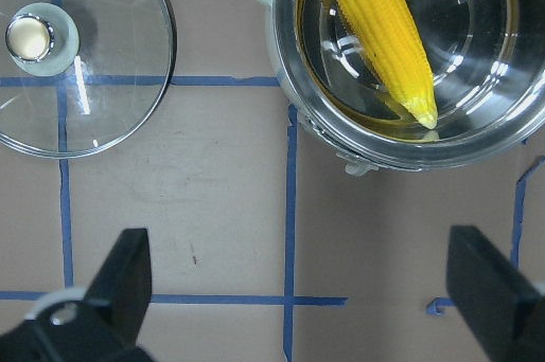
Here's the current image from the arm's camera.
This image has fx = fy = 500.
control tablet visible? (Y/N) N
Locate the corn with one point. (x=381, y=39)
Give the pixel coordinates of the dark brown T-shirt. I can't find the dark brown T-shirt in this picture.
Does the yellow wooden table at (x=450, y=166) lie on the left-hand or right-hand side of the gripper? I can't spot any yellow wooden table.
